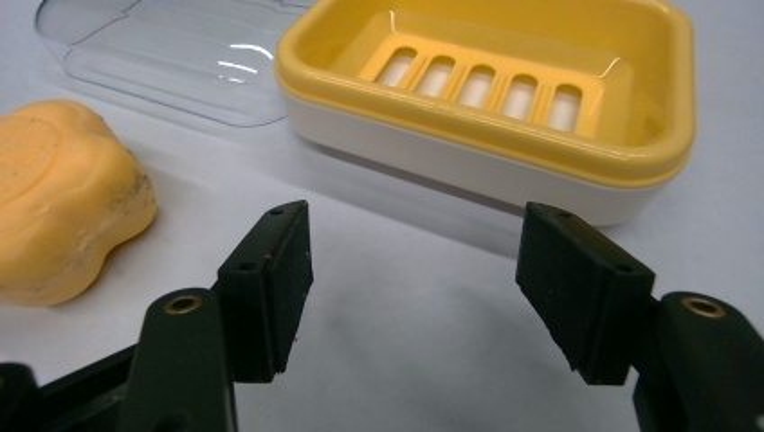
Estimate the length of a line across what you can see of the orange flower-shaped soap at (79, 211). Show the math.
Physical size ~ 6.0 cm
Edges: (79, 105), (79, 294)
Size in pixels = 294 - 105 = 189 px
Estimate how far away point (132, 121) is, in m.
0.166
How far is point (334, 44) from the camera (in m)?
0.152
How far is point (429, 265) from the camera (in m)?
0.124
